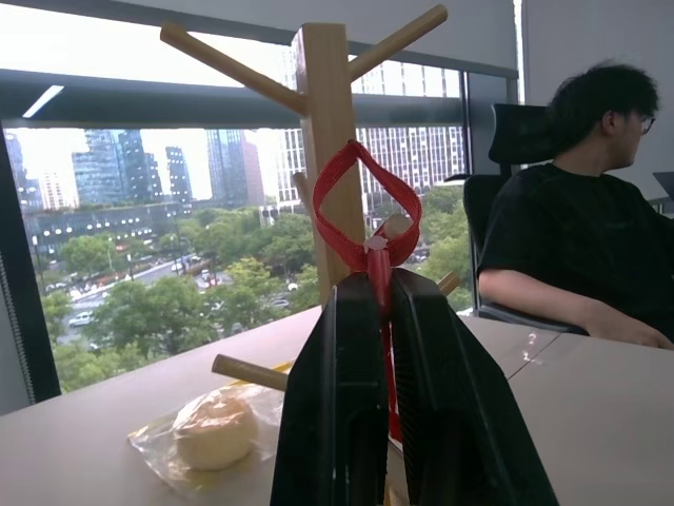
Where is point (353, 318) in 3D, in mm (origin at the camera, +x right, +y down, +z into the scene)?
(3, 11, 73)

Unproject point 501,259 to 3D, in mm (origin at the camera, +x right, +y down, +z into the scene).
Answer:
(361, 12, 911)

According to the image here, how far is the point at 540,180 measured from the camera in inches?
35.76

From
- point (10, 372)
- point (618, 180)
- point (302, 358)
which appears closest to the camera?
point (302, 358)

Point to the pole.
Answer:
[328,138]

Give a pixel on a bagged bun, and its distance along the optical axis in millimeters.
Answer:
[216,430], 367 millimeters

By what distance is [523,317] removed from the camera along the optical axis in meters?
0.835

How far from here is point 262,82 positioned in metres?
0.183

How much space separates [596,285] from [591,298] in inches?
1.23

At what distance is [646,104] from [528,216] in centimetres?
36.1

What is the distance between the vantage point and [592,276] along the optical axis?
870 mm

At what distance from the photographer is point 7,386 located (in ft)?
2.188

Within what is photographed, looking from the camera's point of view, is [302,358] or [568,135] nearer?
[302,358]

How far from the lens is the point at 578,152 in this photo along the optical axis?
0.932m

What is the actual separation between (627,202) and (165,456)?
1.010 m

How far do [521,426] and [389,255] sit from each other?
4.9 centimetres

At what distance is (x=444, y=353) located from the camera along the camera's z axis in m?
0.067

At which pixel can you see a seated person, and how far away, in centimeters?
[590,242], 87.0 centimeters

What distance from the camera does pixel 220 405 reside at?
40.2 cm
